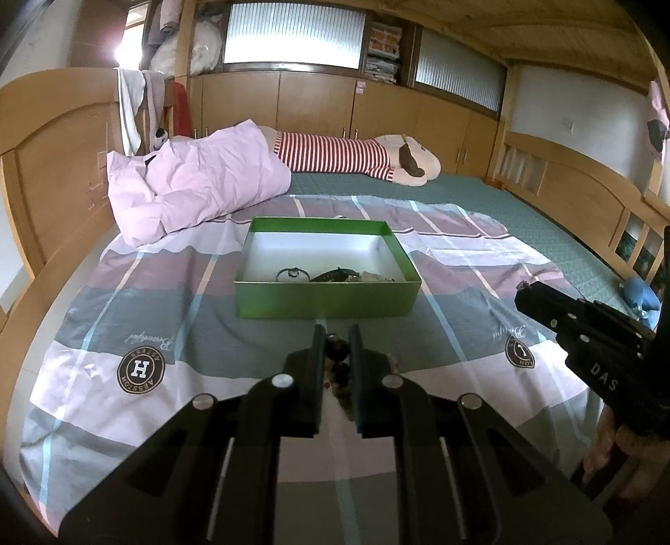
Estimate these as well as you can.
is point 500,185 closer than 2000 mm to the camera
Yes
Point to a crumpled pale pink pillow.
197,175
